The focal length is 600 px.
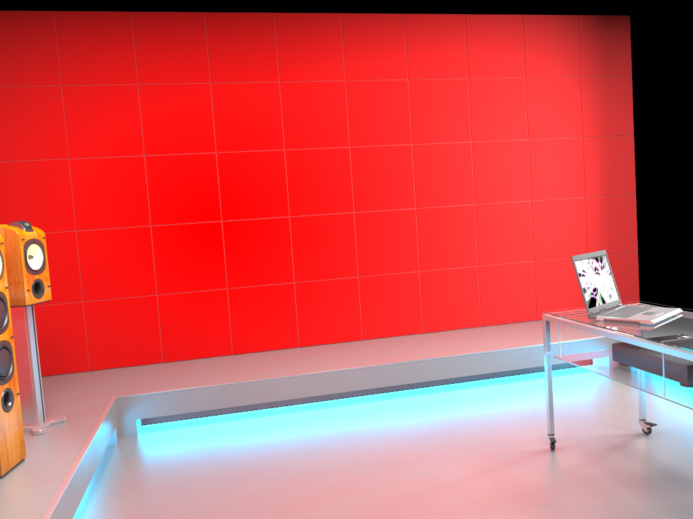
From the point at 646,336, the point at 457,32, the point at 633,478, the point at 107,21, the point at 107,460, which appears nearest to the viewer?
the point at 646,336

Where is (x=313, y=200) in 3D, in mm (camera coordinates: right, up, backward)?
(-253, 448, -4537)

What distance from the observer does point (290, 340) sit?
456 cm

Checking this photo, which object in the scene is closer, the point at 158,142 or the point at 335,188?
the point at 158,142

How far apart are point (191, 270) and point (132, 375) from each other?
2.73 ft

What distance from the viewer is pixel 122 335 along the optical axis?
429 centimetres

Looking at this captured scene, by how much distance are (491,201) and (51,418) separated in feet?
11.4

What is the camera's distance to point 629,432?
10.3 feet

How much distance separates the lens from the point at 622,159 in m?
5.11

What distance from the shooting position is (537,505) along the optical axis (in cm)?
243

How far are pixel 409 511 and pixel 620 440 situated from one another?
1272 mm

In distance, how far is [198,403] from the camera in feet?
12.0

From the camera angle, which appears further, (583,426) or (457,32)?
(457,32)

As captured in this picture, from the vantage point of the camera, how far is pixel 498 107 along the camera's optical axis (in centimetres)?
483

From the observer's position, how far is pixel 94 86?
13.6 ft

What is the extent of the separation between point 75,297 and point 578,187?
4.03m

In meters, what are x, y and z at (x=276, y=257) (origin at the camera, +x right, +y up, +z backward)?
(-0.53, 0.01, -4.50)

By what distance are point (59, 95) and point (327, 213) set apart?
6.68ft

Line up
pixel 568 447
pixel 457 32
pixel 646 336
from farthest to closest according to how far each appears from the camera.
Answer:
pixel 457 32 → pixel 568 447 → pixel 646 336

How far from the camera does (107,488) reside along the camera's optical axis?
2.87 m

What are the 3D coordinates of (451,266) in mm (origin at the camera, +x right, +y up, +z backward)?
(844, -57, -4813)

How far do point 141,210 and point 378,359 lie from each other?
198cm

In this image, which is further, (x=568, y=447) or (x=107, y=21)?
(x=107, y=21)
